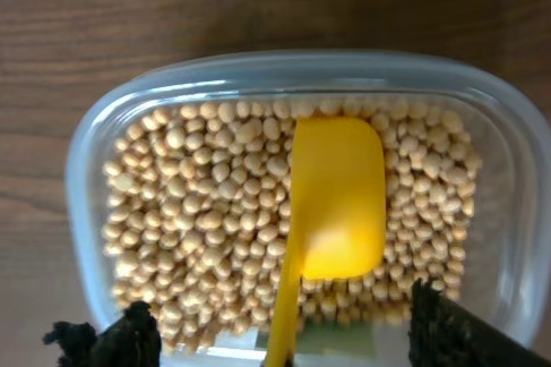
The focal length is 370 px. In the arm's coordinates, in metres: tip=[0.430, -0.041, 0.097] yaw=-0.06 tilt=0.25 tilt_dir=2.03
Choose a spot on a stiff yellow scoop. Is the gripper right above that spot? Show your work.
Stiff yellow scoop: at (336, 239)
Spot straight below the gripper: (287, 263)
Gap right in the picture ≈ 0.017 m
Gap up in the picture ≈ 0.016 m
Picture right, in the arm's axes = (cos(yaw), sin(yaw)) = (cos(-0.06), sin(-0.06)) = (0.998, -0.060)
Picture up, in the arm's axes = (-sin(yaw), cos(yaw)) = (0.060, 0.998)
Move = gap right · picture right + gap up · picture up = 0.017 · (0.998, -0.060) + 0.016 · (0.060, 0.998) = (0.018, 0.015) m
New position = tip + move = (0.430, -0.041) + (0.018, 0.015) = (0.448, -0.026) m
Length of the move = √(0.018² + 0.015²) = 0.023 m
Lined up (within 0.02 m)? 0.023 ≥ 0.02, so no
